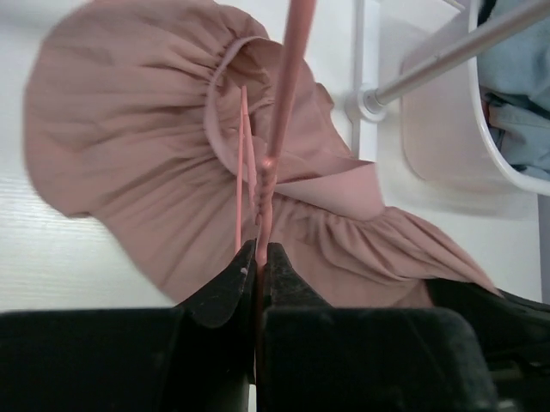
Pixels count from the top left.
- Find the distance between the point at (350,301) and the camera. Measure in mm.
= 310
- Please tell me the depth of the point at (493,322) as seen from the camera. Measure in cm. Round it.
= 24
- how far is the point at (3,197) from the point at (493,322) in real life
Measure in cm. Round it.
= 42
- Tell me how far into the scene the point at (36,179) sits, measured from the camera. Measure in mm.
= 309
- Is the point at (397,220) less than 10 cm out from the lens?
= Nope.
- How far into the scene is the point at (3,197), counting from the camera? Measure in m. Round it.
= 0.30
